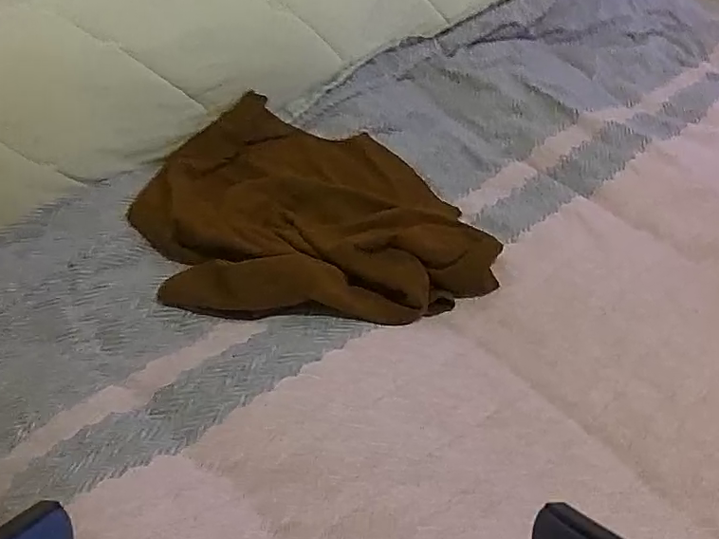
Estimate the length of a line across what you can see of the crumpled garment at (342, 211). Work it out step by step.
Actual size: about 37.8 cm
Edges: (132, 201), (461, 218)
Size in pixels = sqrt((461 - 132)^2 + (218 - 201)^2) = 329 px
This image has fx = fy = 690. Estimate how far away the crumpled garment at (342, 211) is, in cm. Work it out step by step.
Distance = focal length * actual size / size in pixels = 690 * 37.8 / 329 = 79.3 cm
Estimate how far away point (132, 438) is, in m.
0.570
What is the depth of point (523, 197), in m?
0.845
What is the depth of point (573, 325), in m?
0.723
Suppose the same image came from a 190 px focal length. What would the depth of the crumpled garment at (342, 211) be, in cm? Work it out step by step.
Distance = focal length * actual size / size in pixels = 190 * 37.8 / 329 = 21.8 cm
